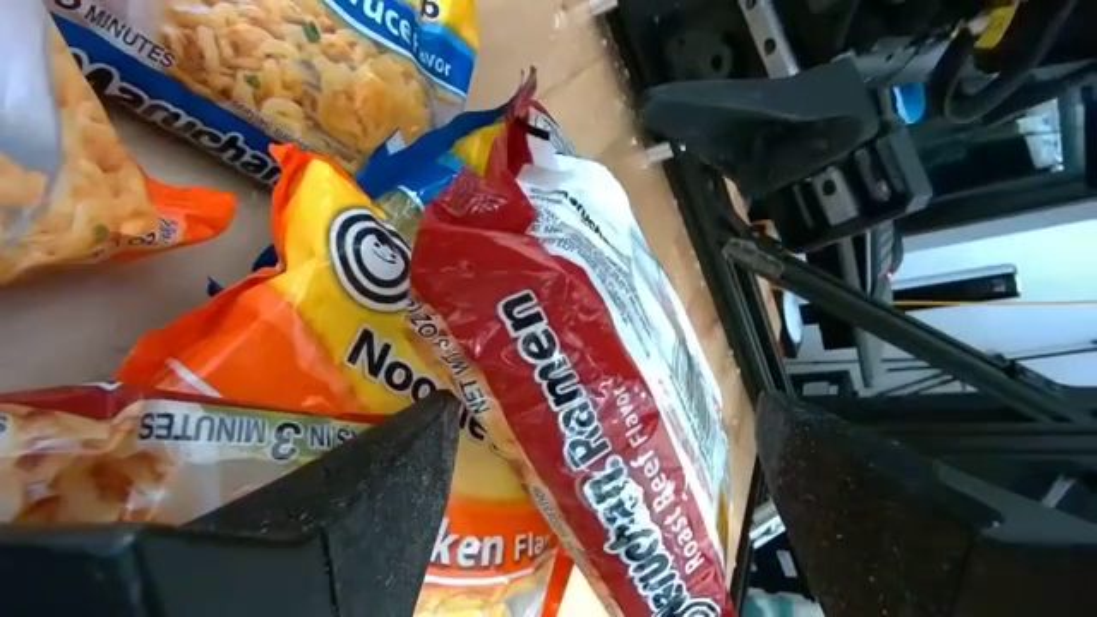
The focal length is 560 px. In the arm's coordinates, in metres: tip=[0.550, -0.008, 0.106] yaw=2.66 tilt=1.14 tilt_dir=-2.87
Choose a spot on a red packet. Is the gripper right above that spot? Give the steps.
Red packet: at (590, 343)
Where the gripper would land: (578, 413)
Gap right in the image ~ -0.003 m
Gap up in the image ~ 0.014 m
Image right, in the arm's axes = (cos(yaw), sin(yaw)) = (cos(2.66), sin(2.66)) = (-0.886, 0.463)
Image up, in the arm's axes = (-sin(yaw), cos(yaw)) = (-0.463, -0.886)
Move = gap right * image right + gap up * image up = -0.003 * (-0.886, 0.463) + 0.014 * (-0.463, -0.886) = (-0.004, -0.014) m
Goal = tip + move = (0.550, -0.008) + (-0.004, -0.014) = (0.546, -0.022) m
Distance to move = sqrt((-0.004)**2 + (-0.014)**2) = 0.015 m
Lined up (within 0.02 m)? 0.015 < 0.02, so yes
